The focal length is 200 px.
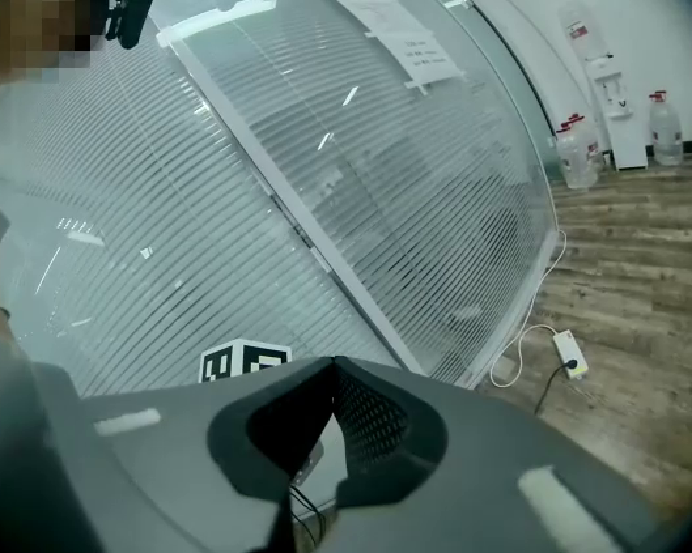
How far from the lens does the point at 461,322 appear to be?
0.649 meters

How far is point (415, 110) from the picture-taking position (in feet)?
1.466

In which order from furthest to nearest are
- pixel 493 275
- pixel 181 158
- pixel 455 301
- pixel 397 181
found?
pixel 493 275, pixel 455 301, pixel 397 181, pixel 181 158

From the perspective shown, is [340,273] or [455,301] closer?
[340,273]

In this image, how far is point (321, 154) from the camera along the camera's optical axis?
38.8cm

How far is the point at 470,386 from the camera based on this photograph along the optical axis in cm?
71.4

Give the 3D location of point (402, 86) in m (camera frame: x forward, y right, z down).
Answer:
(0.419, 0.174, -0.548)

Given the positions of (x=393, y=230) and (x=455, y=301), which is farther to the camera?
(x=455, y=301)

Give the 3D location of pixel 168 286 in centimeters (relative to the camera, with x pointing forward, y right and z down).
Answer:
(32.5, -37.2, 2.9)

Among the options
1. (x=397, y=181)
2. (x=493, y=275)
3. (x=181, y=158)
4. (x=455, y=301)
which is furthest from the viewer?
(x=493, y=275)

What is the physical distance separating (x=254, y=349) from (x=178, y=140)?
0.457 m

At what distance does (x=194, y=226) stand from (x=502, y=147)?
3.683 feet

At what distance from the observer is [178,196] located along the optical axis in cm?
30.5

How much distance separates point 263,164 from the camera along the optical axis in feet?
1.081

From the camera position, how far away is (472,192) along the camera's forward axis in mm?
574

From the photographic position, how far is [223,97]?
270 millimetres

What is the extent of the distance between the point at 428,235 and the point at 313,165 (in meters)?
0.361

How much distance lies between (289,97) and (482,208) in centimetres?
69.0

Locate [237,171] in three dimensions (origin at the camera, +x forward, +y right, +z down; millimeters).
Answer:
(342, -226, -217)

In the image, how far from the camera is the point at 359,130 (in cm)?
40.6

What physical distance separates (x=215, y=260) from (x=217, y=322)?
135 millimetres

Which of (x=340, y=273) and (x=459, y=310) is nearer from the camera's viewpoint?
(x=340, y=273)

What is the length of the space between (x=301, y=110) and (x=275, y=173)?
0.586ft
